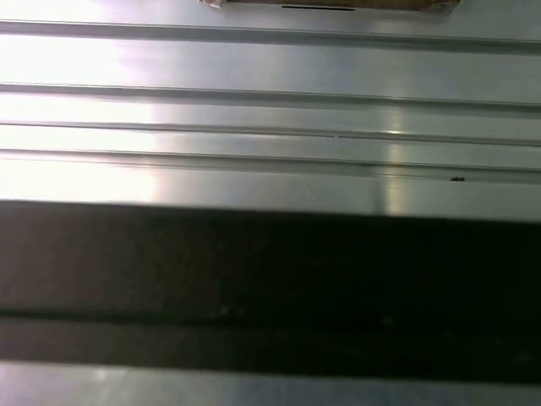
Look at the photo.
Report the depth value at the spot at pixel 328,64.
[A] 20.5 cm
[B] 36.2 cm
[A]
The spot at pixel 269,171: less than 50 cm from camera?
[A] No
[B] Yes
[B]
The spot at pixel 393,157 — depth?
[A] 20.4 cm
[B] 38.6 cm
[A]
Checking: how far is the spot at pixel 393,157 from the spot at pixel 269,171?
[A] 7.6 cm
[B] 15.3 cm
[A]
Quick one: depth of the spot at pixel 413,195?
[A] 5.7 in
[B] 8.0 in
[B]
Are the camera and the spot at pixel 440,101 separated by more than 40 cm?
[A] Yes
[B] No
[B]
